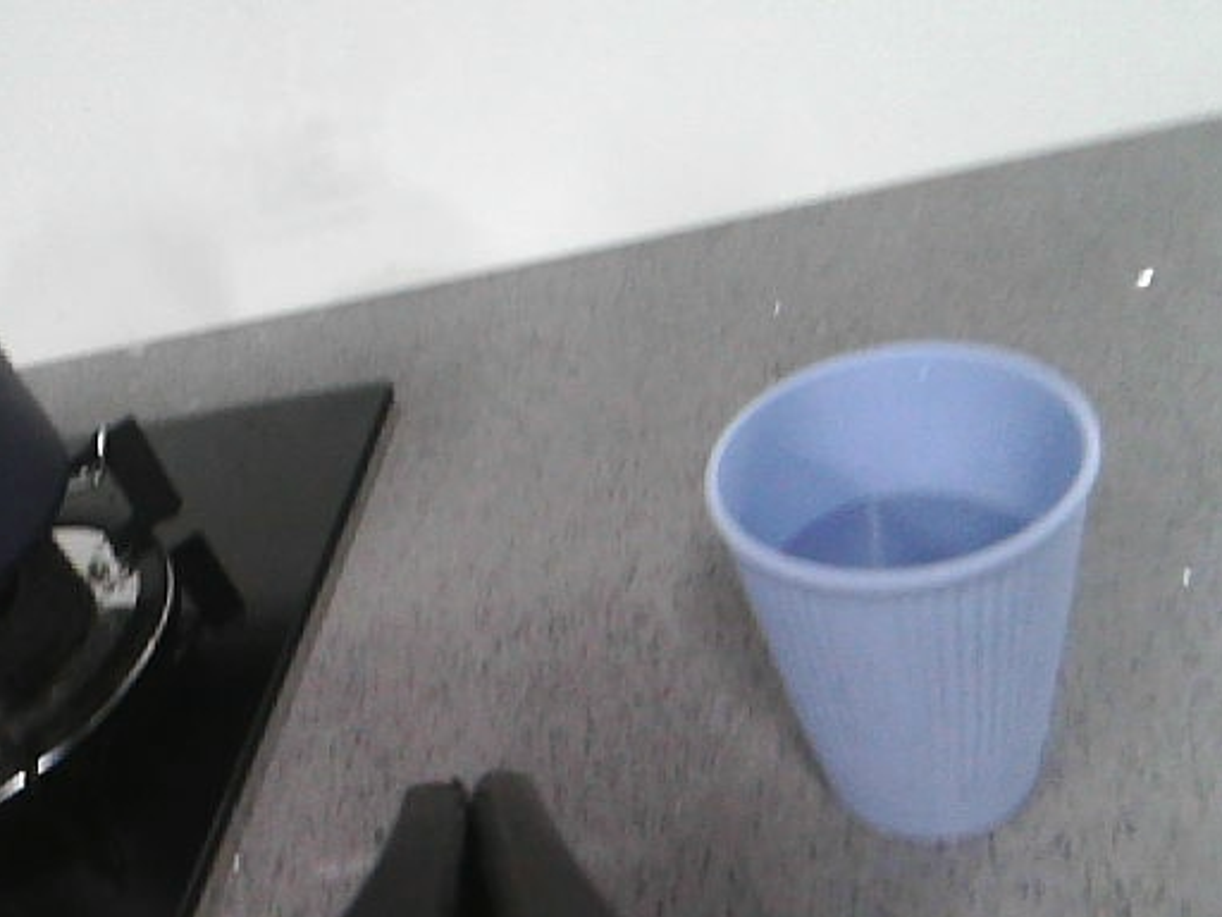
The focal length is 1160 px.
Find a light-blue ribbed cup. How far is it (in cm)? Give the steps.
Pixel: (898, 490)
Endpoints: (840, 795), (926, 345)
Span in the image = √((926 - 840)² + (795 - 345)²) = 458 px
Physical span ≈ 11.9 cm
Distance from the camera = focal length × physical span / span in the image = 1160 × 11.9 / 458 = 30.1 cm
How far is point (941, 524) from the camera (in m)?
0.303
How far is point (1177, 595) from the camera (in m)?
0.344
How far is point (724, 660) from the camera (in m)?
0.380
